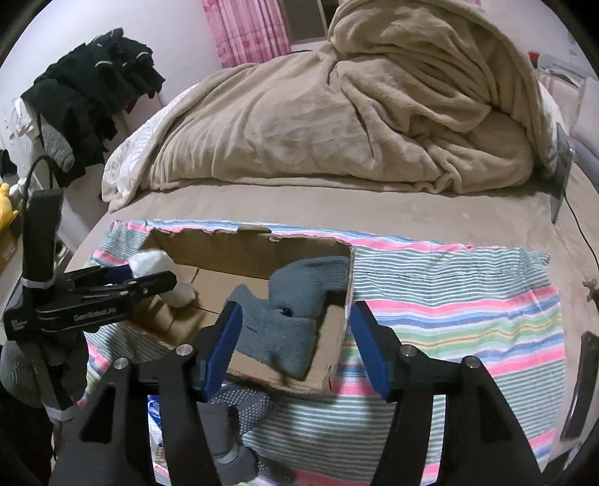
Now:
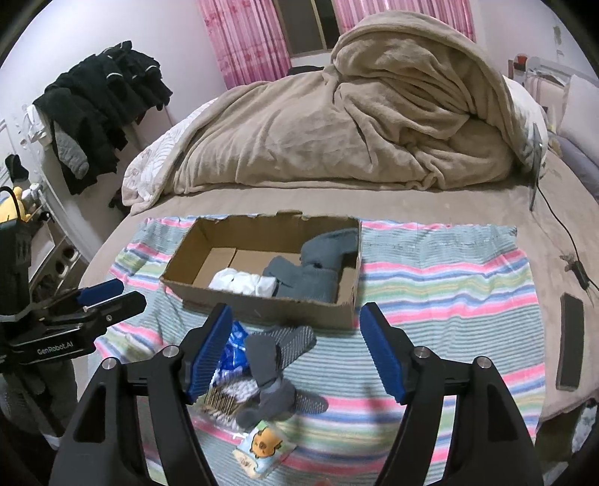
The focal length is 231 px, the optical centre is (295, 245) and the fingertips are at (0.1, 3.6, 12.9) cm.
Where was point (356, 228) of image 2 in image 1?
[346, 256]
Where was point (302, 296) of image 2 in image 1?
[266, 355]
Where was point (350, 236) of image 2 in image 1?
[337, 267]
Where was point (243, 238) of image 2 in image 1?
[204, 256]
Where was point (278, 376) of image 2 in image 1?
[234, 445]
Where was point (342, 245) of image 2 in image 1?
[326, 278]
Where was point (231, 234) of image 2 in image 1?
[190, 250]
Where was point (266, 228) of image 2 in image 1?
[229, 246]
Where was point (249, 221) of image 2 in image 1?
[207, 237]
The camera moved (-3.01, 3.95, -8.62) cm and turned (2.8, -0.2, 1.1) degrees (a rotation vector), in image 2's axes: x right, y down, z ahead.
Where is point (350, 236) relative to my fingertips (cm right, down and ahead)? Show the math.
Same point in image 1: (337, 267)
Lens distortion: small
With the camera's turn undone = (337, 267) rotated by (-2.8, 0.2, -1.1) degrees = (339, 278)
Disparity in y = 278 − 236 = 42 px
Pixels from centre = 278 − 245 = 33 px
Depth = (focal length × move down − pixels from centre × move ahead) ÷ disparity = (231 × 3.95 − 33 × (-8.62)) ÷ 42 = (912.45 − (-284.46)) ÷ 42 = 1196.91 ÷ 42 = 28.5 cm
Right of the camera = (x − centre x) × depth ÷ focal length = (350 − 295) × 28.5 ÷ 231 = 6.8 cm
Down from the camera = (y − centre y) × depth ÷ focal length = (236 − 245) × 28.5 ÷ 231 = -1.1 cm
Offset = (right, down, depth) − fingertips = (6.8, -1.1, 28.5) − (0.1, 3.6, 12.9) = (6.7, -4.7, 15.6) cm
Would the fingertips close on that exact spot? no
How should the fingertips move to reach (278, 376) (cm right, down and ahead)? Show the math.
Same point in image 1: (234, 445)
Lens distortion: too large to triangulate
Estimated depth ≈ 19.8 cm
Right of the camera ≈ -1.7 cm
Down from the camera ≈ 12.8 cm
Offset = (right, down, depth) − fingertips = (-1.7, 12.8, 19.8) − (0.1, 3.6, 12.9) = (-1.8, 9.2, 6.9) cm
Would the fingertips close on that exact spot? no
